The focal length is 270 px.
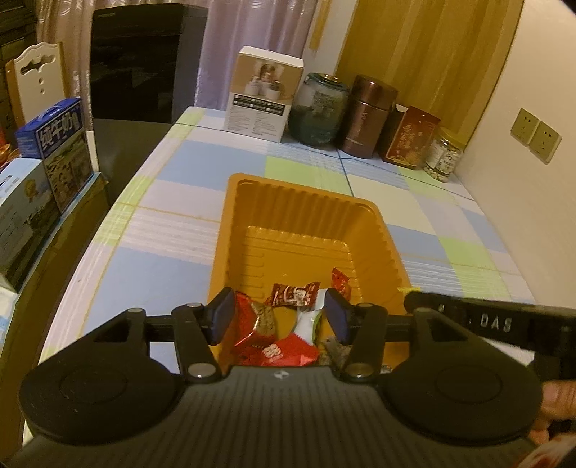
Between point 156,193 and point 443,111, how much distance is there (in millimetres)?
783

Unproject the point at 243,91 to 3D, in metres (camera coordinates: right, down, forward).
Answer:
(-0.076, -0.281, 0.503)

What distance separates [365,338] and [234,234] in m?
0.239

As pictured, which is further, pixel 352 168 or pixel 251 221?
pixel 352 168

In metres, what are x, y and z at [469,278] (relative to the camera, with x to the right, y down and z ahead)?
(0.352, 0.095, 0.402)

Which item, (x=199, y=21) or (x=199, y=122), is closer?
(x=199, y=122)

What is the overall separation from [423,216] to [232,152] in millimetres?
418

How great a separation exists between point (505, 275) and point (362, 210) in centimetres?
41.6

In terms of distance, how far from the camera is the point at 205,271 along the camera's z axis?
300 millimetres

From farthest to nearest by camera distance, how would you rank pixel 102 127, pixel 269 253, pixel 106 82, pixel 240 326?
pixel 102 127 → pixel 106 82 → pixel 269 253 → pixel 240 326

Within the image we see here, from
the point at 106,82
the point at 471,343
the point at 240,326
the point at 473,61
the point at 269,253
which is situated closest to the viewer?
the point at 471,343

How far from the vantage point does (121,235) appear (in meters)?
0.300

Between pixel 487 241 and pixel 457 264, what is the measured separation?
0.683 ft

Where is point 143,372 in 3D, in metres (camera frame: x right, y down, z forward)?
(-0.034, 0.036, 0.054)

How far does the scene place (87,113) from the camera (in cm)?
68.2

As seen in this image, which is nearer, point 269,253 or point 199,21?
point 269,253

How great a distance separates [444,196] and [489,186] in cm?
18.7

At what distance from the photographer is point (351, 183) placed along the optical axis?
21.09 inches

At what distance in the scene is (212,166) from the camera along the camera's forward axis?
0.456 metres

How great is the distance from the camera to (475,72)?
0.536 m

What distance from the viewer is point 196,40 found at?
69.2 cm

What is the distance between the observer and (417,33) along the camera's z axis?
0.489 meters

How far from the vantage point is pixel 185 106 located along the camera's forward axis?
2.622ft
